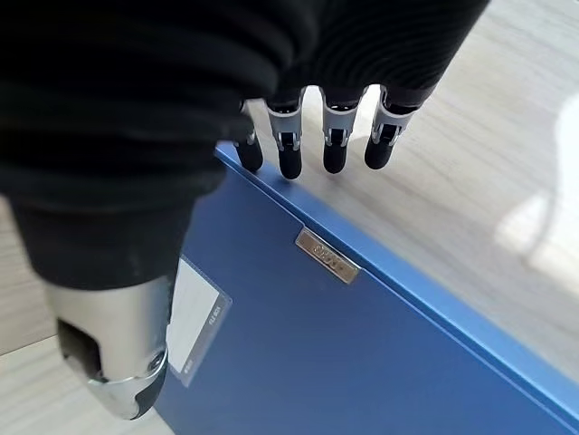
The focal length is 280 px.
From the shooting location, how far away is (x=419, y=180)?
7.63 inches

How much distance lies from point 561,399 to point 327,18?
15.0cm

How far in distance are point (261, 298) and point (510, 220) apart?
0.161 metres

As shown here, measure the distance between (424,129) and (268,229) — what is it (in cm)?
12.7

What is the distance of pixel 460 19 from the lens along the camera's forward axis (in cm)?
6.6

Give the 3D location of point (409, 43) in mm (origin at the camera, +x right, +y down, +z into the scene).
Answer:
(34, -47, 71)

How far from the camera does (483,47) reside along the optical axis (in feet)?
0.575

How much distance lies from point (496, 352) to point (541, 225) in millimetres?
101

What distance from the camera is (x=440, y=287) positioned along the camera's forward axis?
0.481ft

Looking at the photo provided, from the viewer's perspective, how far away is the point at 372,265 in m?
0.138

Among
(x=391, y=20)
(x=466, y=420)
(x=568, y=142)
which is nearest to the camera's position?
(x=391, y=20)

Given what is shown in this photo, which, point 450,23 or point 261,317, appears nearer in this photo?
point 450,23

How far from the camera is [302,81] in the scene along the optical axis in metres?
0.086

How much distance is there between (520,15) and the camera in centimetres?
16.4

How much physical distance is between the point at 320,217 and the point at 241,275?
0.239 feet

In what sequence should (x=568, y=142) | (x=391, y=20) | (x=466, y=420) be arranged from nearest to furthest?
(x=391, y=20) → (x=466, y=420) → (x=568, y=142)

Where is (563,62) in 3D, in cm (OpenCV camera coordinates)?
(16.5, -9.6, 15.8)

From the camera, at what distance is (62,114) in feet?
0.147

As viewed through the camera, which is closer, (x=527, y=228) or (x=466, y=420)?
(x=466, y=420)

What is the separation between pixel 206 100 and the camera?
51mm

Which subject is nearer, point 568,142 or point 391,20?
point 391,20

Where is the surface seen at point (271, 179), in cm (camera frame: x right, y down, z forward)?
(-0.1, -3.2, 17.8)
